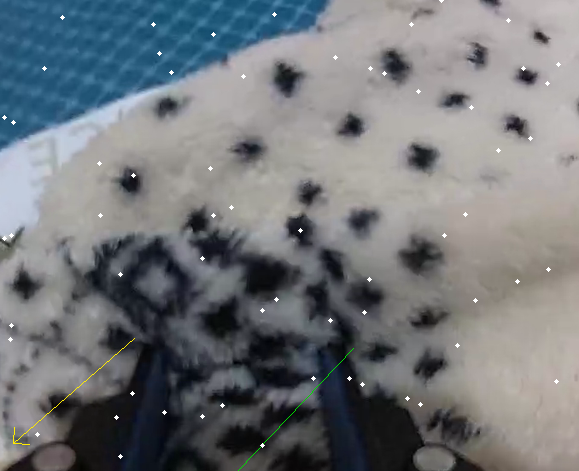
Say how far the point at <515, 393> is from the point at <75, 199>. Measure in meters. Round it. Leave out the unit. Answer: 0.11
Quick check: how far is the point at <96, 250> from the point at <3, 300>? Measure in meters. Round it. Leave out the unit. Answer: 0.03
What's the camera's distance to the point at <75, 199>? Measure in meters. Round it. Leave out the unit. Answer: 0.12
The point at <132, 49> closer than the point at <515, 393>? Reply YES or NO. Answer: NO
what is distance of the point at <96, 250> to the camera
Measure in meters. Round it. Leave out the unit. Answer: 0.12
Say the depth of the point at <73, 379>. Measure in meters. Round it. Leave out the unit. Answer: 0.11
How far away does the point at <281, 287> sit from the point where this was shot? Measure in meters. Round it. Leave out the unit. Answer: 0.11
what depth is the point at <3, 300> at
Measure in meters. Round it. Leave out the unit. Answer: 0.11
